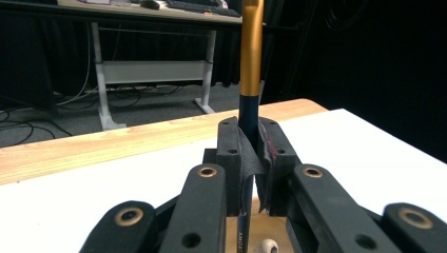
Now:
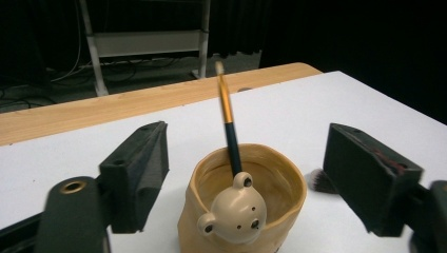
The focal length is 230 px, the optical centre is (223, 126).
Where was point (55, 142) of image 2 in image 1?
[63, 180]
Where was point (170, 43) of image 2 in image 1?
[175, 72]
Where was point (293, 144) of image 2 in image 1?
hidden
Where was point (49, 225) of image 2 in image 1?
on the gripper
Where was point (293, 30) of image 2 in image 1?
[295, 64]
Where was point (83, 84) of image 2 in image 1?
[88, 109]
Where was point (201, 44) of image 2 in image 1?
[205, 74]
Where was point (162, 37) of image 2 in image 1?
[168, 66]
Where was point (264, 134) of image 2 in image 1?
hidden
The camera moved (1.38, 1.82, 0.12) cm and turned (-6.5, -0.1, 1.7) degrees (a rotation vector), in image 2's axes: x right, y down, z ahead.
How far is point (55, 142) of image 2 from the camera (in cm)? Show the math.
Same point in image 1: (63, 180)
Lens distortion: small
Without the rotation = (63, 180) rotated by (6.5, 0.1, -1.7) degrees = (68, 158)
Shift in y = 158 - 142 = 16 px
Pixels from centre = 158 - 126 = 32 px
Depth = (focal length * move down - pixels from centre * move ahead) / shift = (230 * 1.82 - 32 * 0.12) / 16 = (418.6 - 3.84) / 16 = 414.76 / 16 = 25.9 cm
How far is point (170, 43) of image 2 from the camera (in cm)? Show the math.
Same point in image 1: (175, 72)
Lens distortion: small
Without the rotation = (175, 72) rotated by (6.5, 0.1, -1.7) degrees = (172, 45)
Shift in x = 172 - 170 = 2 px, too small to triangulate
Estimated depth: about 156.5 cm
